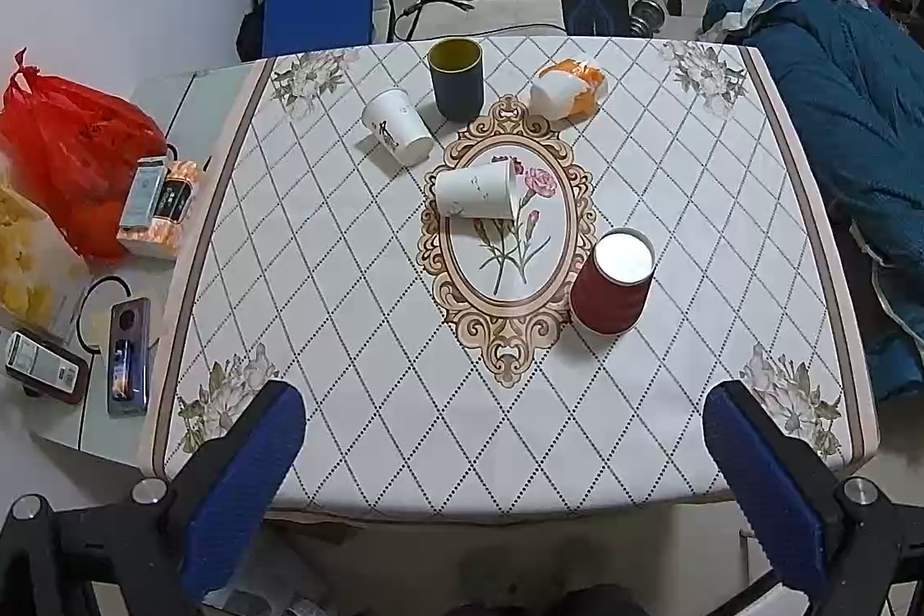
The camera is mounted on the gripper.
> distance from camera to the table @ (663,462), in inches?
The camera is 18.3in from the table @ (663,462).
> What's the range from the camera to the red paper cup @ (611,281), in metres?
That's 0.459m.
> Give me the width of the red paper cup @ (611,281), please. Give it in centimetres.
I'd put it at 7.2cm.
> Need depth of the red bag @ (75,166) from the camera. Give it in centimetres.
About 51.2cm from the camera.
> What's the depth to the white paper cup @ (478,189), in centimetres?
I'd say 56.7cm.
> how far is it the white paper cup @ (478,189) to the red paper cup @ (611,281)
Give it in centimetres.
19.3cm or so.
